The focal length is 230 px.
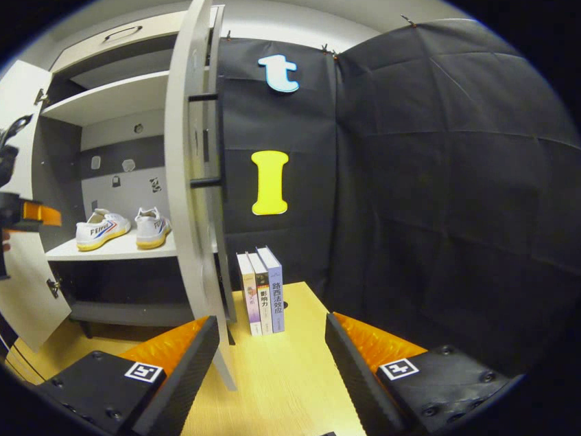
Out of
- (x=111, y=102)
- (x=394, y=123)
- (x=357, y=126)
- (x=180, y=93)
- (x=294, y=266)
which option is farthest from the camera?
(x=294, y=266)

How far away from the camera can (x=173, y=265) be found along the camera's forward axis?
0.67m

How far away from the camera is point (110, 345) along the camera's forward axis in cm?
35.7

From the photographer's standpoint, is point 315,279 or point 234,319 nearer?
point 234,319

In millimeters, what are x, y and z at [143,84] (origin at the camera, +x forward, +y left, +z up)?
(337, 337, 367)

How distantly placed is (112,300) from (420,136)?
1.13 meters

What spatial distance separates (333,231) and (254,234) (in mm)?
417

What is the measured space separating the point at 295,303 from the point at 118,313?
1.858ft

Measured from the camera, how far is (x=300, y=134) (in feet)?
3.02

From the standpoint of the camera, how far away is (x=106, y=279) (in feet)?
1.75

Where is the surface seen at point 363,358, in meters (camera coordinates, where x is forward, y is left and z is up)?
(0.081, -0.038, -0.076)

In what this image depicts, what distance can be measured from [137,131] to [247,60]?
63.4 cm

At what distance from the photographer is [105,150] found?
510 millimetres

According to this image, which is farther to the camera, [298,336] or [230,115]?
[230,115]

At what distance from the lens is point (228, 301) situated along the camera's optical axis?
455 mm

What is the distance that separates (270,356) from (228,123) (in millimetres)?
907

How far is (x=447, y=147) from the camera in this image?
0.52 meters

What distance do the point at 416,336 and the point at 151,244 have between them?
929mm

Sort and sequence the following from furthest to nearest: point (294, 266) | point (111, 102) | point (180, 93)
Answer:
point (294, 266)
point (111, 102)
point (180, 93)

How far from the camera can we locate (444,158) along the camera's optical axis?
0.54 metres

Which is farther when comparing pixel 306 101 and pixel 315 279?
pixel 315 279

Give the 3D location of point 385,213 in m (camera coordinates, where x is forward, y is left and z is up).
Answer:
(0.798, -0.373, 0.022)

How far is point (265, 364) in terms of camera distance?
16.24 inches
